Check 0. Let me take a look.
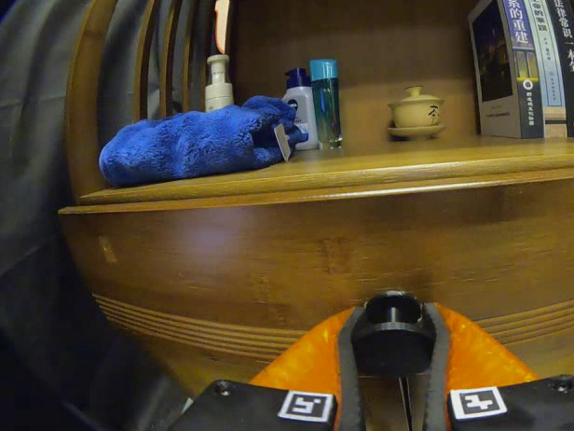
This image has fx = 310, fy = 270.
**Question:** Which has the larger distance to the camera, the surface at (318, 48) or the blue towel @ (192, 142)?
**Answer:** The surface at (318, 48), by depth.

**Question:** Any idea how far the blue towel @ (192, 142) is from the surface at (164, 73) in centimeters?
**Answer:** It comes to 23.3 centimetres.

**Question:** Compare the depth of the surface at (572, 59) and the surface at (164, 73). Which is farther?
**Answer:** Farther: the surface at (164, 73)

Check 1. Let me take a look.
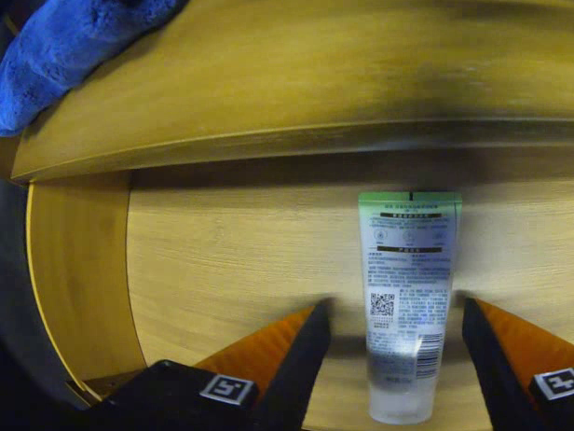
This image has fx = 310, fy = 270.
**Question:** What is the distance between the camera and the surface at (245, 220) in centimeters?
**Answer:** I'd estimate 20.4 centimetres.

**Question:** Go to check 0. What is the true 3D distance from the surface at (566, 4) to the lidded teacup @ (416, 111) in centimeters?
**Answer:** About 30.4 centimetres apart.

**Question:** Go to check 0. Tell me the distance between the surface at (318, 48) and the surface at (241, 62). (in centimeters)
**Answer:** I get 16.2 centimetres.

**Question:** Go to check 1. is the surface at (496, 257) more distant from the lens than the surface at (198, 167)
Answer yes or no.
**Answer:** No

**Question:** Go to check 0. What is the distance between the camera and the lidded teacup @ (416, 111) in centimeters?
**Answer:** Estimated at 39.0 centimetres.

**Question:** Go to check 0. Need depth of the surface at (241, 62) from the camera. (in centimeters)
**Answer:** Close to 55.3 centimetres.

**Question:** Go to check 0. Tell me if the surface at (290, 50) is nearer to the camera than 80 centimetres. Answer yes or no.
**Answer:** Yes

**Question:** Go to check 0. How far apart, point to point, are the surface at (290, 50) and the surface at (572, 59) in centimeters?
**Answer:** Looks like 48.9 centimetres.

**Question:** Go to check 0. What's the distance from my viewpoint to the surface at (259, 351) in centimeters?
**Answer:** About 19.9 centimetres.

